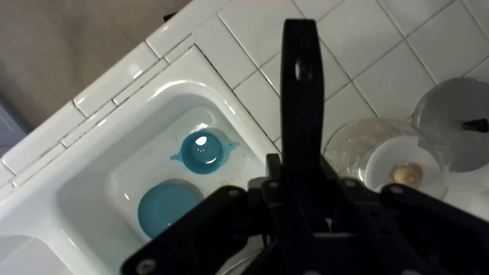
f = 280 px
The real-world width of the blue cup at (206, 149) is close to 10 centimetres.
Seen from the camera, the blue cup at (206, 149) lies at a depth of 64 centimetres.
